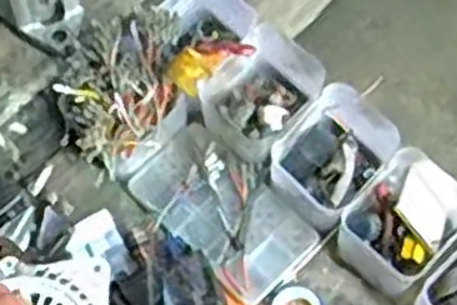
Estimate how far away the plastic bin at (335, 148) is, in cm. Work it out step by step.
Edge pixels: (374, 106), (288, 205)
Physical span ≈ 12.5 cm
Apparent span = √((374 − 288)² + (205 − 106)²) = 131 px
Focal length ≈ 880 px
Distance from the camera = focal length × physical span / apparent span = 880 × 12.5 / 131 = 84.0 cm
